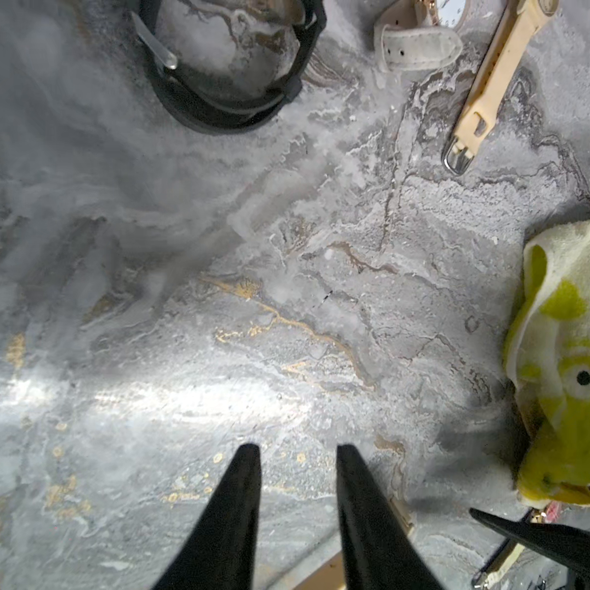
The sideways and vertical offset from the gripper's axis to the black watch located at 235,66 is 2.6 centimetres to the left and 9.9 centimetres up.
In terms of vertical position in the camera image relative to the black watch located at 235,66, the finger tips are further down.
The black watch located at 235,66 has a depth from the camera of 12.7 centimetres.
